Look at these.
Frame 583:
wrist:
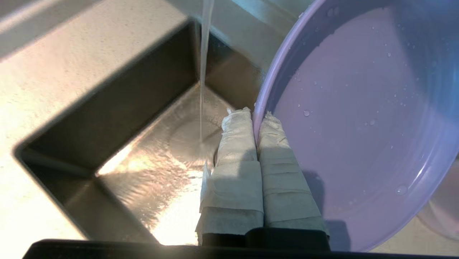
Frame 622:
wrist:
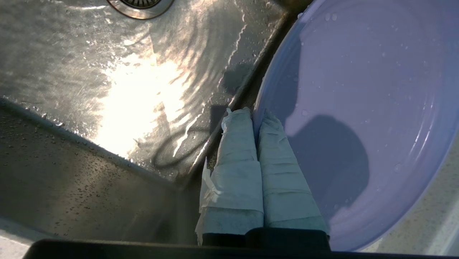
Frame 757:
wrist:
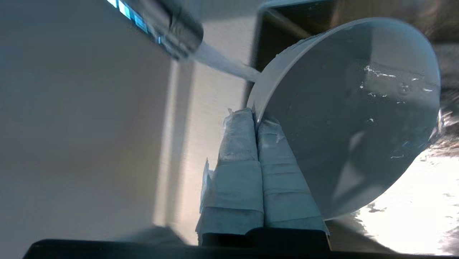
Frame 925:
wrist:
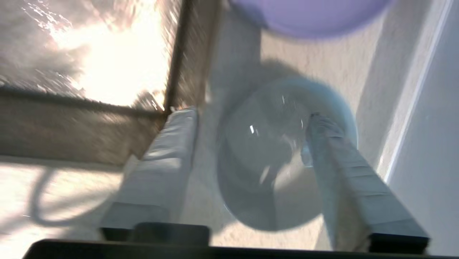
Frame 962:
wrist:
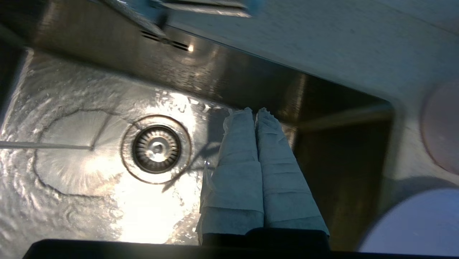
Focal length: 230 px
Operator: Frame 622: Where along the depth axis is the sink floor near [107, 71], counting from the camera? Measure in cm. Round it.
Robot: That's 38 centimetres.
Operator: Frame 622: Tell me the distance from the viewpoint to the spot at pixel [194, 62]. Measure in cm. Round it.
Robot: About 41 centimetres.
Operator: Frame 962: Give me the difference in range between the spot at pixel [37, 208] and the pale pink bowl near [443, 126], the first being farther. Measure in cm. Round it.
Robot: 13 centimetres.
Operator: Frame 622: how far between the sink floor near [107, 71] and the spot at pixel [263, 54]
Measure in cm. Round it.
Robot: roughly 28 centimetres
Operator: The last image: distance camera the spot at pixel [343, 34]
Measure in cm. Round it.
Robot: The spot at pixel [343, 34] sits about 24 centimetres away.
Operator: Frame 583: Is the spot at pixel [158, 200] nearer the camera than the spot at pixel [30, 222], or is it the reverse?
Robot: That's the spot at pixel [30, 222].
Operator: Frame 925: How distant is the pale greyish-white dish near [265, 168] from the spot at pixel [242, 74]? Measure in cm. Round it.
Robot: My estimate is 9 centimetres.
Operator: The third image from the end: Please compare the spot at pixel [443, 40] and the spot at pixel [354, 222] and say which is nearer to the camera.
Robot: The spot at pixel [443, 40].
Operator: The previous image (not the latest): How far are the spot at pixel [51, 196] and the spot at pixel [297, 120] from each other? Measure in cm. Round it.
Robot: ~22 centimetres
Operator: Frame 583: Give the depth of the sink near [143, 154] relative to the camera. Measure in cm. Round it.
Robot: 60 centimetres or so.
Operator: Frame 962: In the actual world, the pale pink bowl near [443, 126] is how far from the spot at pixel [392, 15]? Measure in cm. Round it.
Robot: roughly 13 centimetres
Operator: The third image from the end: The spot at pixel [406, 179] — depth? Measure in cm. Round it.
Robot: I'd say 42 centimetres.
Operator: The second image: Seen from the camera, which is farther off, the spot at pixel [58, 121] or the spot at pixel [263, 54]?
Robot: It would be the spot at pixel [263, 54].
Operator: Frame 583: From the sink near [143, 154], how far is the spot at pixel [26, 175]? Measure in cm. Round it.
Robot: It's about 27 centimetres.
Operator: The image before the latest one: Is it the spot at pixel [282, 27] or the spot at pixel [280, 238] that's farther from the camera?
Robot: The spot at pixel [280, 238] is further away.
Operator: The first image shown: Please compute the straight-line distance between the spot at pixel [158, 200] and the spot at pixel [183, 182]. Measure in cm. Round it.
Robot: Roughly 7 centimetres.
